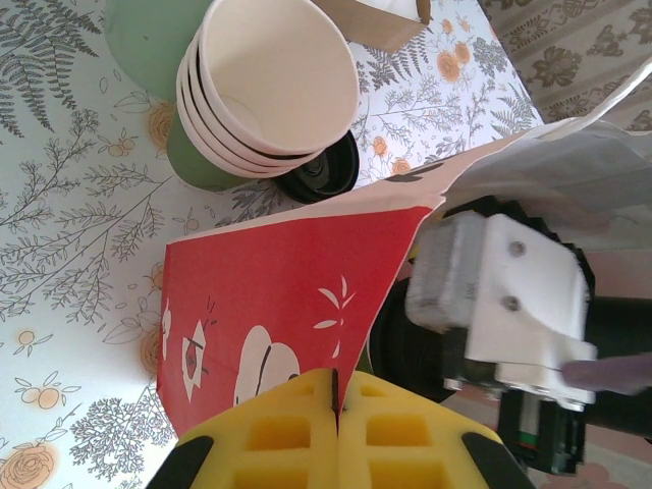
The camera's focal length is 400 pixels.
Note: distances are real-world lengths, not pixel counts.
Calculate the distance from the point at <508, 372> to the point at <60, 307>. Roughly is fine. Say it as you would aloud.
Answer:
Twenty-eight centimetres.
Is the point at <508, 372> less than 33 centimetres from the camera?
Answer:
Yep.
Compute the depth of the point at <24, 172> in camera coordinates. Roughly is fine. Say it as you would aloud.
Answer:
Twenty-six centimetres.
